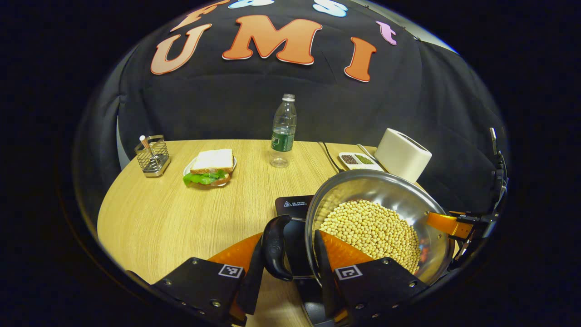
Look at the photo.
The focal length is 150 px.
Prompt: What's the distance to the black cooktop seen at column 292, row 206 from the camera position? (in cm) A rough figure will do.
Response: Roughly 25 centimeters.

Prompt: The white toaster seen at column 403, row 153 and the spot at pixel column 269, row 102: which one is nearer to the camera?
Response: That would be the white toaster seen at column 403, row 153.

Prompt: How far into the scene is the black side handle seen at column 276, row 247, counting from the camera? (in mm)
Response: The camera is 106 millimeters from the black side handle seen at column 276, row 247.

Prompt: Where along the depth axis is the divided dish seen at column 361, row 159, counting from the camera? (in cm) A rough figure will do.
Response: Close to 52 centimeters.

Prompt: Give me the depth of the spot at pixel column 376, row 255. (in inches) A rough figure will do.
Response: I'd estimate 6 inches.

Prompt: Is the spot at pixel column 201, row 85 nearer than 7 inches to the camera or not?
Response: nope

